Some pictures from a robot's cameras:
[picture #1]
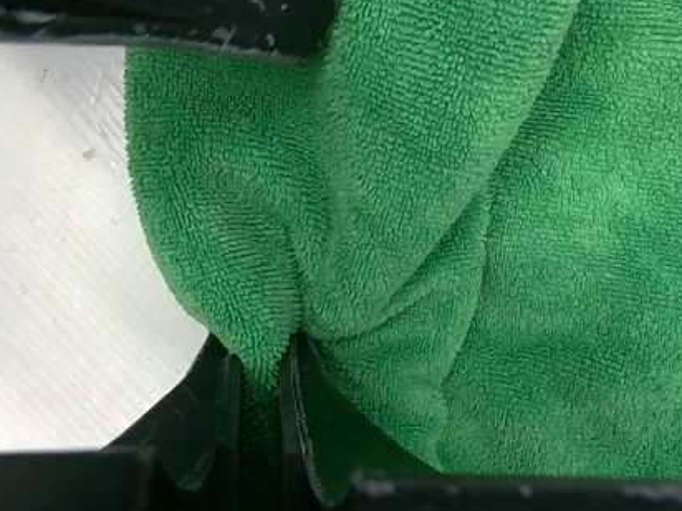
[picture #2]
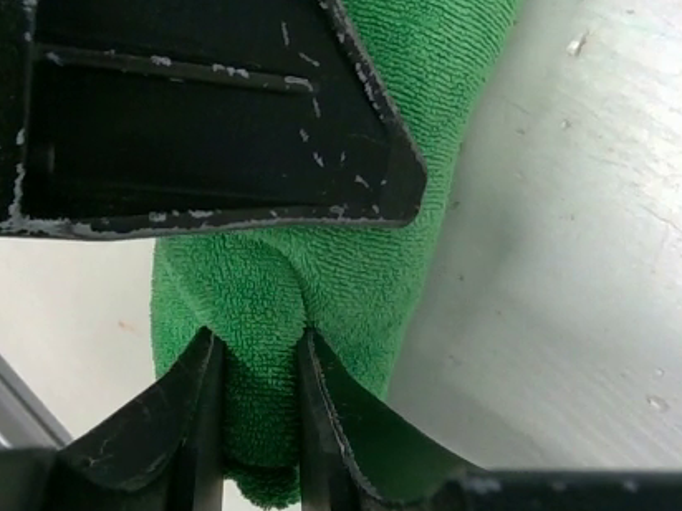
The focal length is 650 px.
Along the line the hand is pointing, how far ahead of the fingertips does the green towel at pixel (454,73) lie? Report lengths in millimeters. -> 40
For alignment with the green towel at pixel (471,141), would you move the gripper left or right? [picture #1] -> right
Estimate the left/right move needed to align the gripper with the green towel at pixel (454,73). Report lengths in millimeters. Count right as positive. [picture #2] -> +41
